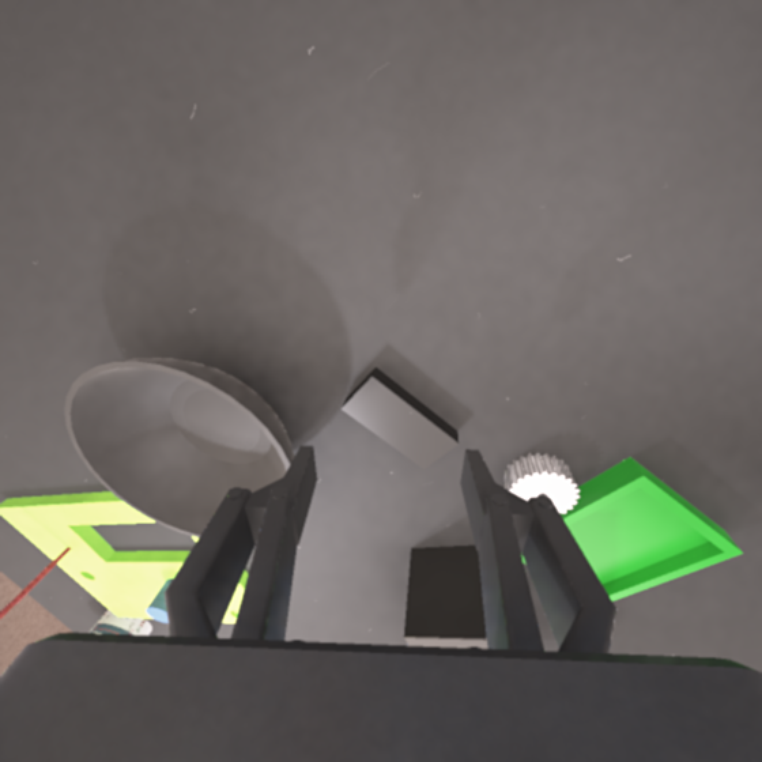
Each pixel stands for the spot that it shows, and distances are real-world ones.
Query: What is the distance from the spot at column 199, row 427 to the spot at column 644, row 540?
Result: 11.2 in.
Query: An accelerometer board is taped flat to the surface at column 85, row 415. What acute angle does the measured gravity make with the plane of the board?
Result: 18°.
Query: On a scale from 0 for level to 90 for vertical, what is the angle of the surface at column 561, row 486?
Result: 1°.
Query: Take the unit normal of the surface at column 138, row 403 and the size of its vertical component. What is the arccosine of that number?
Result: 47°.
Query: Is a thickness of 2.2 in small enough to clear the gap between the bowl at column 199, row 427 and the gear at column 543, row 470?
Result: Yep.
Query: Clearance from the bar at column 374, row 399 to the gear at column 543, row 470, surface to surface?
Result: 1.5 in.
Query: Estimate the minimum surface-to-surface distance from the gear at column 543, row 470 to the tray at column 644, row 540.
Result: 0.2 in.
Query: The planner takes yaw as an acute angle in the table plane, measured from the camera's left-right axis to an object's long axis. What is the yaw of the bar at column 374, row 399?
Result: 39°.
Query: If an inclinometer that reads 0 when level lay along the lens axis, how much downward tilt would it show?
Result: 58°.
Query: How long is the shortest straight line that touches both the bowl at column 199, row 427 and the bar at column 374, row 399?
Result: 1.2 in.
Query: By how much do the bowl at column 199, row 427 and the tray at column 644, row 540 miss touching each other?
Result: 5.4 in.
